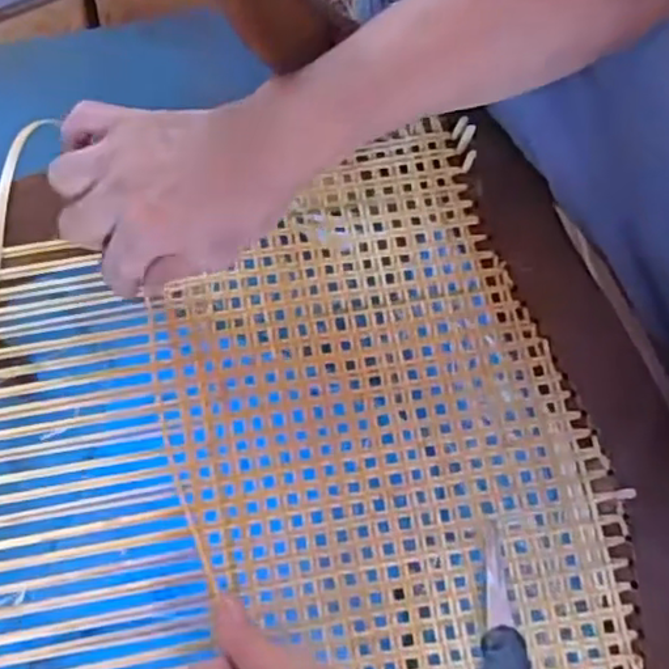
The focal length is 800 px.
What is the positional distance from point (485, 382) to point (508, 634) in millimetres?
145

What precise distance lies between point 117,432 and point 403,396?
178 mm

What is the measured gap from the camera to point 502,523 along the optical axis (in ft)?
1.61

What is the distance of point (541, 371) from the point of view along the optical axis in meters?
0.52

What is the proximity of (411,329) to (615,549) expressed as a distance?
6.93 inches

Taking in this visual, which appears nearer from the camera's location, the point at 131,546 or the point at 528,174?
the point at 131,546

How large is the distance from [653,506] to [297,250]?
26.7 centimetres

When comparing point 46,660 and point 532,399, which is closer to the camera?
point 46,660

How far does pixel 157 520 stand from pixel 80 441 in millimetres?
67

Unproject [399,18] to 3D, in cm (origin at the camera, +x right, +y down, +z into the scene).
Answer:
(3.4, -16.6, 41.0)

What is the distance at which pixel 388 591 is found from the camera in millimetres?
476

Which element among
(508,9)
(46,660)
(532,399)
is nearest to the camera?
(508,9)

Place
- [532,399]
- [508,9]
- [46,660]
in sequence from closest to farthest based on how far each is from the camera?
[508,9] → [46,660] → [532,399]

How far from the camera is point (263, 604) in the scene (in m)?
0.47

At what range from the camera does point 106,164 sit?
16.39 inches

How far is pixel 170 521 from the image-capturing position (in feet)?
1.55

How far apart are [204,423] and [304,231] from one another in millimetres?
140

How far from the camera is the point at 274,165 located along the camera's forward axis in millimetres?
411

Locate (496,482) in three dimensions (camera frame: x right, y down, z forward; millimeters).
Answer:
(97, 88, 497)

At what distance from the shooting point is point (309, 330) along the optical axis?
0.51 metres

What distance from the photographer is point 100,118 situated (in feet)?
1.41

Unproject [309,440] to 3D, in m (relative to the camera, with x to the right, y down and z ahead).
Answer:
(-0.016, 0.064, 0.493)

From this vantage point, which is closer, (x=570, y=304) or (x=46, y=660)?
(x=46, y=660)
